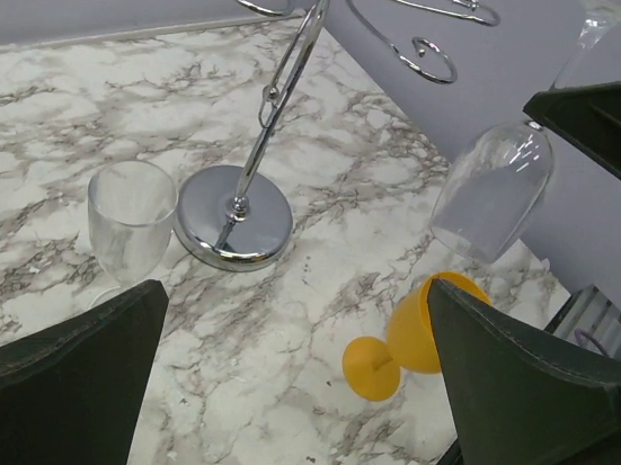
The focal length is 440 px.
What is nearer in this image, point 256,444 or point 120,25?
point 256,444

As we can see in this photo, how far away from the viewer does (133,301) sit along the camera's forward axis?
0.12 metres

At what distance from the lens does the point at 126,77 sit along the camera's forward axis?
2.019 feet

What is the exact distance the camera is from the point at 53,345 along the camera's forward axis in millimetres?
91

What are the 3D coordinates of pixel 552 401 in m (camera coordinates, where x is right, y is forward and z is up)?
(0.040, 0.072, -0.028)

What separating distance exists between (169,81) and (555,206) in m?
0.64

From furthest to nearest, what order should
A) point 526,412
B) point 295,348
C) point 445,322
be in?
point 295,348
point 445,322
point 526,412

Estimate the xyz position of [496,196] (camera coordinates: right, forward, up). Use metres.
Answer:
(0.128, 0.302, 0.025)

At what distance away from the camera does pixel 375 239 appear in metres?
0.62

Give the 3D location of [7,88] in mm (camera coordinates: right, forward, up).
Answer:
(-367, 535, 175)

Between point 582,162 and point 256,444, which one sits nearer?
point 256,444

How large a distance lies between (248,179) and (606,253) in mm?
600

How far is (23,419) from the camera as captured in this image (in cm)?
7.7

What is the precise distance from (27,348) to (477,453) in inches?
4.08

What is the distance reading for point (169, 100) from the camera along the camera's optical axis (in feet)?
2.03

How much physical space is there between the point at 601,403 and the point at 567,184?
743mm

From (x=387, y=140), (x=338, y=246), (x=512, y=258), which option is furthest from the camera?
(x=387, y=140)

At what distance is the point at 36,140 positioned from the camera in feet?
1.68

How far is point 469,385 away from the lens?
111 millimetres

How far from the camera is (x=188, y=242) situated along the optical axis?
499mm

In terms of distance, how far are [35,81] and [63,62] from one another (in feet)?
0.17

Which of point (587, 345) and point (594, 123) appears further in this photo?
point (587, 345)

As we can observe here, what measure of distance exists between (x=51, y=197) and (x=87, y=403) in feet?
1.49
